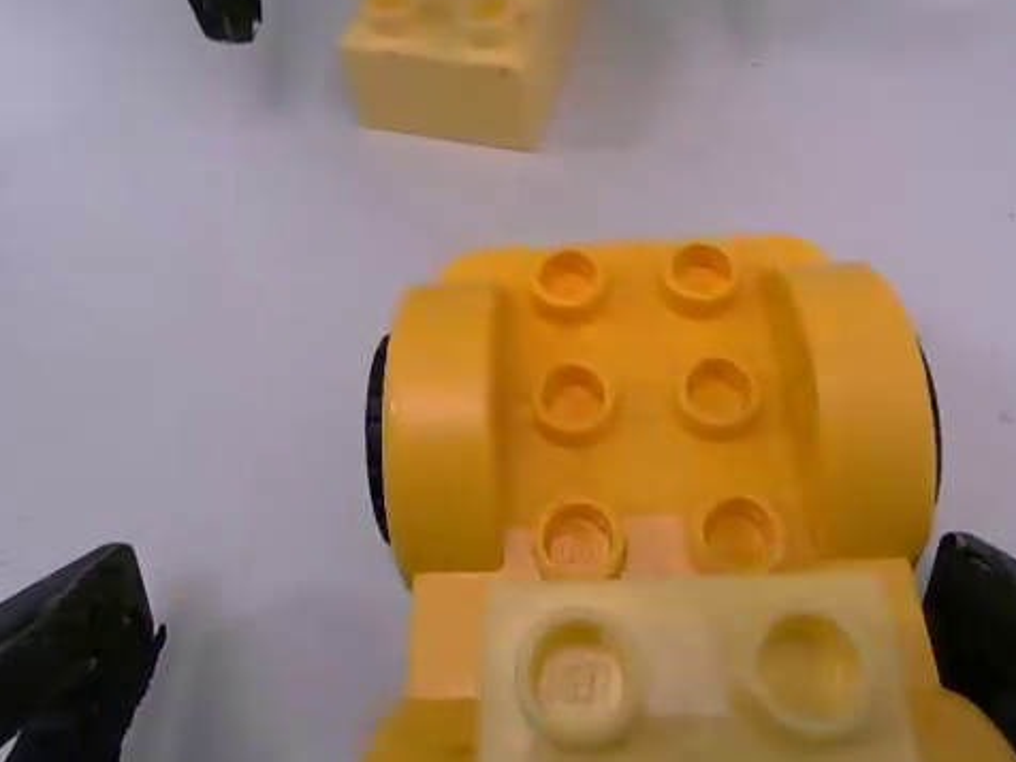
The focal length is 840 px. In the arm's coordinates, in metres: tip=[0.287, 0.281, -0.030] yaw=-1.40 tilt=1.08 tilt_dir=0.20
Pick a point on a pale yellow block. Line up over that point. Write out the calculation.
Pale yellow block: at (701, 681)
Where the gripper would land: (538, 589)
Offset right in the image ≈ 0.014 m
Offset up in the image ≈ -0.015 m
Image right, in the arm's axes = (cos(yaw), sin(yaw)) = (cos(-1.40), sin(-1.40)) = (0.170, -0.985)
Image up, in the arm's axes = (-sin(yaw), cos(yaw)) = (0.985, 0.170)
Move = offset right * image right + offset up * image up = 0.014 * (0.170, -0.985) + (-0.015) * (0.985, 0.170) = (-0.012, -0.016) m
New position = tip + move = (0.287, 0.281) + (-0.012, -0.016) = (0.275, 0.265) m
Distance to move = sqrt((-0.012)^2 + (-0.016)^2) = 0.02000 m
Lined up before the move (within 0.02 m)? 0.02000 >= 0.02, so no
